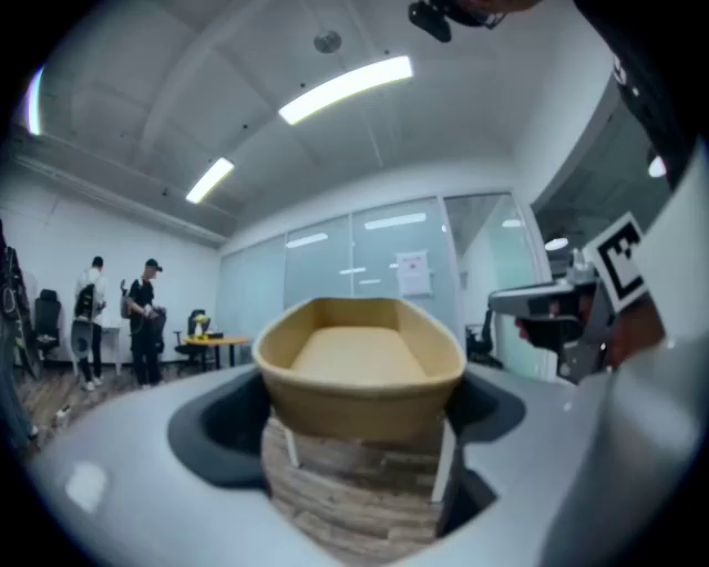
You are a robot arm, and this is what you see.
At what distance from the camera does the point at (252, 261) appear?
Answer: 2.60m.
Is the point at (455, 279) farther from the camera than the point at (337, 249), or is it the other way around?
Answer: The point at (337, 249).
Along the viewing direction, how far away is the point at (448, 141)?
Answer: 1.72m.
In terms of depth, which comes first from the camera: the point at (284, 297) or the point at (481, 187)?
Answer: The point at (481, 187).
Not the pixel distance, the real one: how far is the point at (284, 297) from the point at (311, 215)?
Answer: 1.23m.
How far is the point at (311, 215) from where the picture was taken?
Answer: 2.26m.
